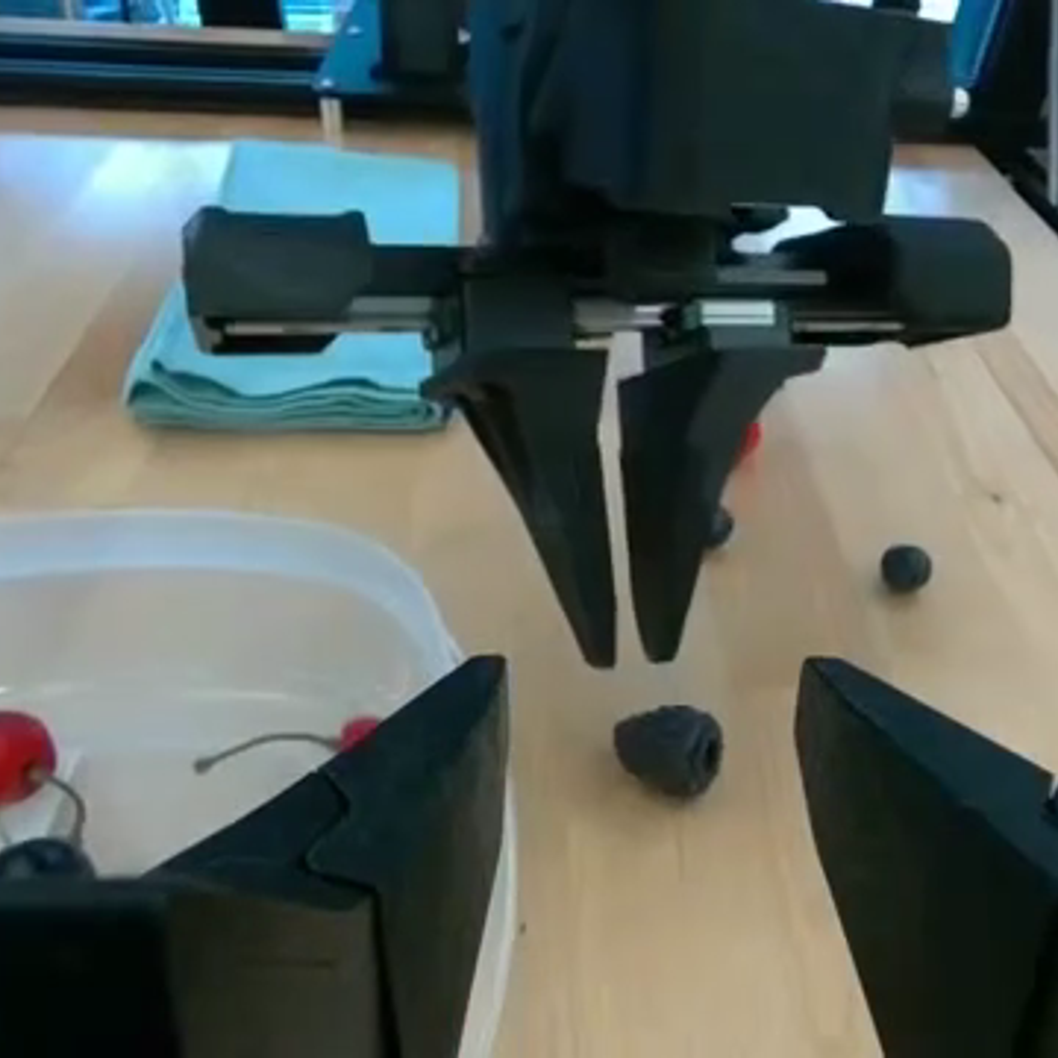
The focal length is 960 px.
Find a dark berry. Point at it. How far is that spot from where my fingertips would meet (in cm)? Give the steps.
Where the fingertips would meet: at (660, 706), depth: about 11.0 cm
Dark berry: at (665, 736), depth: about 23.4 cm
Forward = object depth - fingertip depth = 23.4 - 11.0 = 12.4 cm
Right of the fingertips: about 1.3 cm
Down from the fingertips: about 2.9 cm
Total distance = sqrt(forward^2 + right^2 + down^2) = sqrt(12.4^2 + 1.3^2 + 2.9^2) = 12.8 cm
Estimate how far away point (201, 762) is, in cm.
23.2
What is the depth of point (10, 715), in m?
0.220
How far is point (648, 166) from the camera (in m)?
0.153
